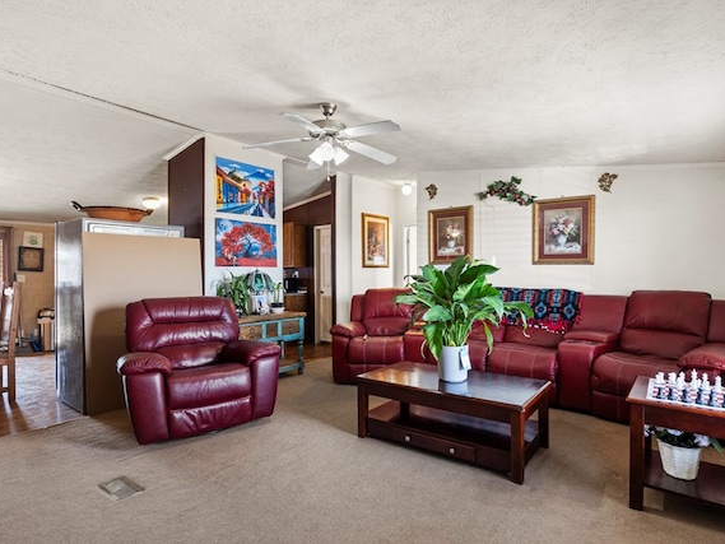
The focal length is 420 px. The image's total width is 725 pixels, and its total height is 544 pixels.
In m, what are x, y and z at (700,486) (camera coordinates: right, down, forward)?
(1.66, 1.05, 1.99)

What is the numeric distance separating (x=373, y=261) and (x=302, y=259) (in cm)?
141

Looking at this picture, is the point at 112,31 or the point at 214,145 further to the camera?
the point at 214,145

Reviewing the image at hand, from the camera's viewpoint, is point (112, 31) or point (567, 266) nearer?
point (112, 31)

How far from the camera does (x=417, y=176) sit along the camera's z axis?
18.8ft

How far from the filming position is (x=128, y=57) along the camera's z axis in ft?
8.85

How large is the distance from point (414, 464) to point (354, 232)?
13.3 ft

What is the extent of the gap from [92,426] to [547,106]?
4248mm

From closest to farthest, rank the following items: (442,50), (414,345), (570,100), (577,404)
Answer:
(442,50) < (570,100) < (577,404) < (414,345)

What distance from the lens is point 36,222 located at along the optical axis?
783 centimetres

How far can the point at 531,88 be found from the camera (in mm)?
2742

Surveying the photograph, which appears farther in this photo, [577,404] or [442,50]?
[577,404]

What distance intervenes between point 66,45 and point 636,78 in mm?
3411

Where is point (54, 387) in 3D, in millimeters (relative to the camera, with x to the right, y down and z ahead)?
(-3266, 1233, 4611)

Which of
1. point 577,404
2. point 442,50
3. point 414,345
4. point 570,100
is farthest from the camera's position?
point 414,345

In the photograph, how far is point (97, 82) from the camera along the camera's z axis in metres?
3.09

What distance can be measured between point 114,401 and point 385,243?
163 inches

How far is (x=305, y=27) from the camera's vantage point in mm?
2225

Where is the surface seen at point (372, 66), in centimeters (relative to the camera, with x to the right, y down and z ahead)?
(7, -127, 261)

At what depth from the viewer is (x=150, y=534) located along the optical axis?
197 centimetres

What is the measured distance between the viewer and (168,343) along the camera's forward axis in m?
3.41

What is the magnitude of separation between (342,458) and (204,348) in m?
1.50

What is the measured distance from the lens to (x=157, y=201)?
6068 millimetres
